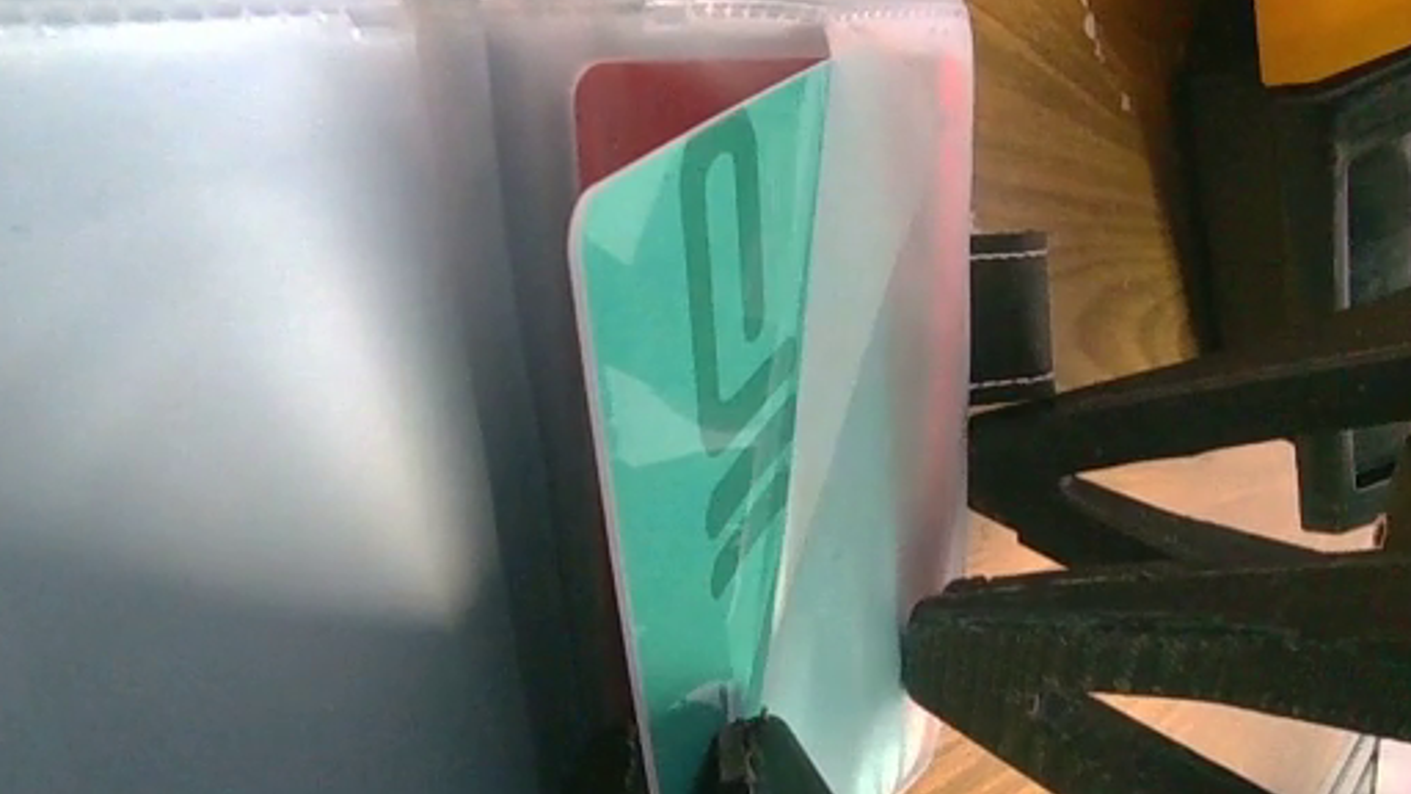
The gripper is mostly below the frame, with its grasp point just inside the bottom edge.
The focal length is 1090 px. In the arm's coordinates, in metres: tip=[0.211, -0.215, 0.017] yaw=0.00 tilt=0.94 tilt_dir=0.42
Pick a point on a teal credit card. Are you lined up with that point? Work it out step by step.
Teal credit card: pixel (690, 246)
Spot straight below the gripper: (620, 765)
Error right in the image ~ -0.012 m (measured parallel to the ground, though from here the point appears right of the landing spot)
Error up in the image ~ 0.046 m
Image right, in the arm's axes = (cos(yaw), sin(yaw)) = (cos(0.00), sin(0.00)) = (1.000, 0.000)
Image up, in the arm's axes = (-sin(yaw), cos(yaw)) = (0.000, 1.000)
Move = error right * image right + error up * image up = -0.012 * (1.000, 0.000) + 0.046 * (0.000, 1.000) = (-0.012, 0.046) m
Goal = tip + move = (0.211, -0.215) + (-0.012, 0.046) = (0.199, -0.169) m
Distance to move = sqrt((-0.012)**2 + 0.046**2) = 0.048 m
Lined up (within 0.02 m)? 0.048 >= 0.02, so no
